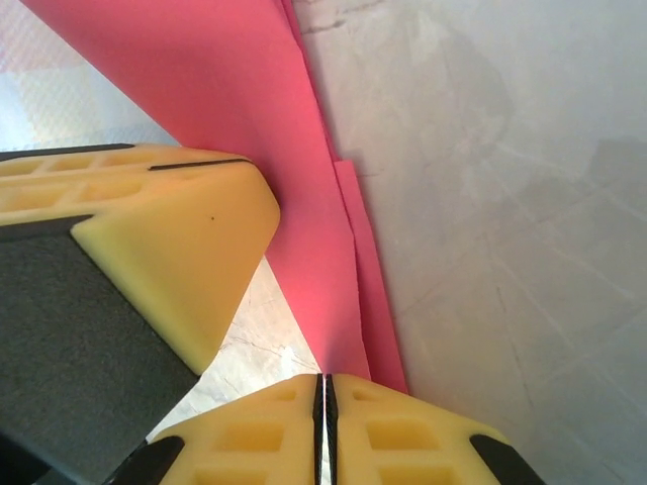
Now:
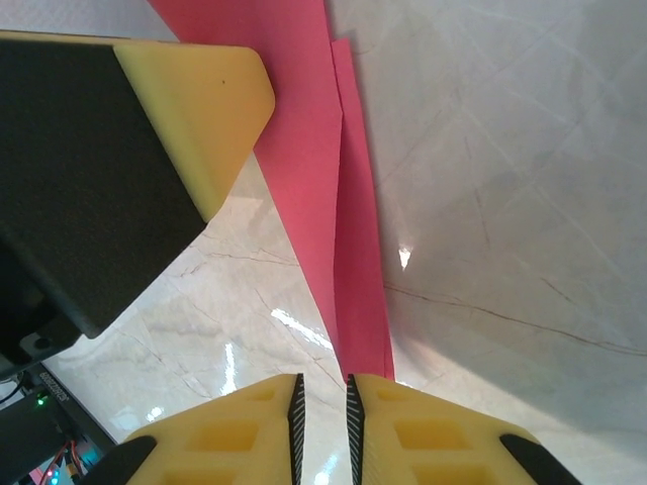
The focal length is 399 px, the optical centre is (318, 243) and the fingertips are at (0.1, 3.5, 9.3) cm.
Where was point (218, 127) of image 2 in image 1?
[208, 274]
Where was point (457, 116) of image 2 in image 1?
[486, 263]
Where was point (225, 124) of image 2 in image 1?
[217, 266]
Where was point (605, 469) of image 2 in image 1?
out of view
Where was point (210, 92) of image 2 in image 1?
[196, 236]
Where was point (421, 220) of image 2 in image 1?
[449, 363]
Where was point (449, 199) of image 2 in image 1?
[481, 349]
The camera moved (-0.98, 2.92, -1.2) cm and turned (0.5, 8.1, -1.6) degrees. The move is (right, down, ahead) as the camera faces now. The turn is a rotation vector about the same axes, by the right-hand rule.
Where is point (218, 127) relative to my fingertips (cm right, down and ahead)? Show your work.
Match in image 1: (208, 274)
Lens distortion: small
Corrected for the turn = (208, 274) rotated by (-0.5, -8.1, 1.6) degrees = (143, 275)
Shift in y = 275 - 127 = 148 px
Pixels from centre = 275 - 243 = 32 px
Depth = (focal length · move down - pixels from centre · move ahead) / shift = (399 · 2.92 - 32 · (-1.2)) / 148 = (1165.08 - (-38.4)) / 148 = 1203.48 / 148 = 8.1 cm
Right of the camera = (x - centre x) · depth / focal length = (218 - 318) · 8.1 / 399 = -2.0 cm
Down from the camera = (y - centre y) · depth / focal length = (127 - 243) · 8.1 / 399 = -2.4 cm
Offset = (right, down, depth) - fingertips = (-2.0, -2.4, 8.1) - (0.1, 3.5, 9.3) = (-2.1, -5.9, -1.2) cm
If I closed now, would that point be between the fingertips? no
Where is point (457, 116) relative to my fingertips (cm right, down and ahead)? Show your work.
Match in image 1: (486, 263)
Lens distortion: small
Corrected for the turn = (486, 263) rotated by (-0.5, -8.1, 1.6) degrees = (422, 269)
Shift in y = 269 - 116 = 153 px
Pixels from centre = 269 - 243 = 26 px
Depth = (focal length · move down - pixels from centre · move ahead) / shift = (399 · 2.92 - 26 · (-1.2)) / 153 = (1165.08 - (-31.2)) / 153 = 1196.28 / 153 = 7.8 cm
Right of the camera = (x - centre x) · depth / focal length = (457 - 318) · 7.8 / 399 = 2.7 cm
Down from the camera = (y - centre y) · depth / focal length = (116 - 243) · 7.8 / 399 = -2.5 cm
Offset = (right, down, depth) - fingertips = (2.7, -2.5, 7.8) - (0.1, 3.5, 9.3) = (2.6, -6.0, -1.5) cm
If I closed now, would that point be between the fingertips? no
